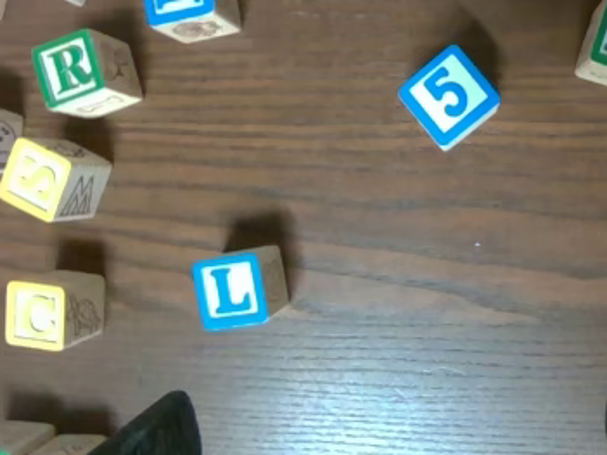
Scanning the image right to left, which of the blue-framed cube located at (450,97) or the yellow cube located at (54,301) would the arm reach last?
Answer:
the yellow cube
Would nudging the green-edged cube located at (85,68) a little to the right in the camera's view make the gap between the green-edged cube located at (85,68) and the gripper smaller or larger?
Answer:
smaller
Would shoving the blue-framed cube located at (450,97) leftward bring it closer to the middle of the picture?
Answer:
yes
With y measured downward from the top of the image, whose center has the lower y number, the yellow cube located at (54,301) or the blue-framed cube located at (450,97)?
Answer:
the blue-framed cube
